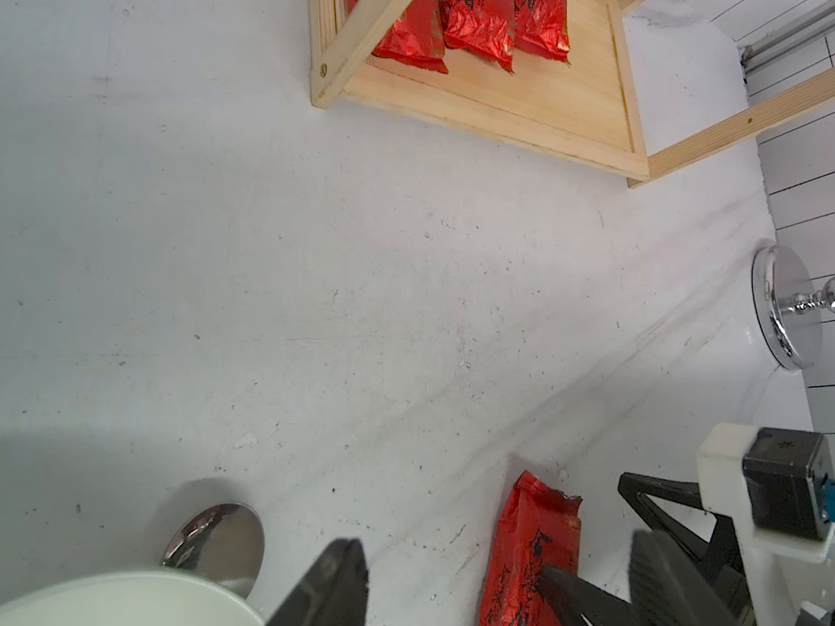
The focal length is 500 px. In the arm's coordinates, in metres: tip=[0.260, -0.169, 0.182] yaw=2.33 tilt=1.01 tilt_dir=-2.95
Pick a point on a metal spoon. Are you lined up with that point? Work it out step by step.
Metal spoon: at (215, 546)
Where the gripper would land if lowered vertically: (241, 500)
Error right in the picture ≈ -0.008 m
Error up in the picture ≈ -0.014 m
Picture right, in the arm's axes = (cos(yaw), sin(yaw)) = (cos(2.33), sin(2.33)) = (-0.688, 0.725)
Picture up, in the arm's axes = (-sin(yaw), cos(yaw)) = (-0.725, -0.688)
Move = error right * picture right + error up * picture up = -0.008 * (-0.688, 0.725) + (-0.014) * (-0.725, -0.688) = (0.016, 0.004) m
Target = tip + move = (0.260, -0.169) + (0.016, 0.004) = (0.276, -0.165) m
Distance to move = sqrt(0.016^2 + 0.004^2) = 0.016 m
Lined up (within 0.02 m)? 0.016 < 0.02, so yes
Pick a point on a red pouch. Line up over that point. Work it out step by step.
Red pouch: at (537, 531)
Where the gripper would land if lowered vertically: (241, 500)
Error right in the picture ≈ 0.161 m
Error up in the picture ≈ -0.023 m
Picture right, in the arm's axes = (cos(yaw), sin(yaw)) = (cos(2.33), sin(2.33)) = (-0.688, 0.725)
Picture up, in the arm's axes = (-sin(yaw), cos(yaw)) = (-0.725, -0.688)
Move = error right * picture right + error up * picture up = 0.161 * (-0.688, 0.725) + (-0.023) * (-0.725, -0.688) = (-0.094, 0.133) m
Target = tip + move = (0.260, -0.169) + (-0.094, 0.133) = (0.166, -0.036) m
Distance to move = sqrt((-0.094)^2 + 0.133^2) = 0.163 m
Lined up before moving (within 0.02 m)? 0.163 >= 0.02, so no
